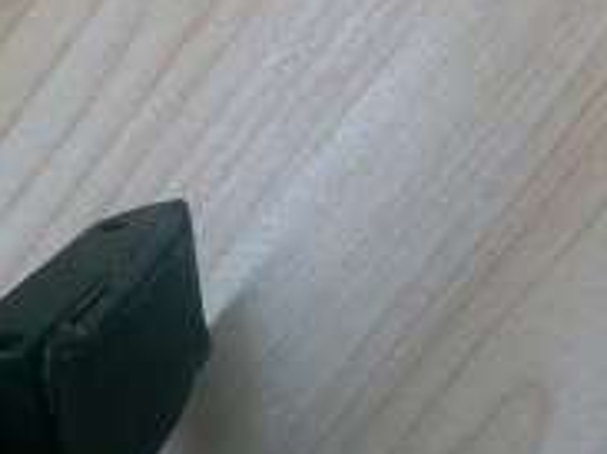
From the lens, the surface at x=190, y=117 is about 123 mm away.
The camera sees the surface at x=111, y=412 at a depth of 74 mm.
Of the surface at x=373, y=452 and the surface at x=127, y=54, the camera is farther from the surface at x=127, y=54.
distance from the surface at x=227, y=193 to the surface at x=111, y=412 is roughly 48 mm
The distance between the lens and the surface at x=227, y=193 is 115 mm.
A straight line from the surface at x=127, y=54 to the surface at x=276, y=180 would be 37 mm long.
In camera coordinates, the surface at x=300, y=147 has a depth of 117 mm.
Looking through the camera, the surface at x=276, y=180 is about 115 mm away.
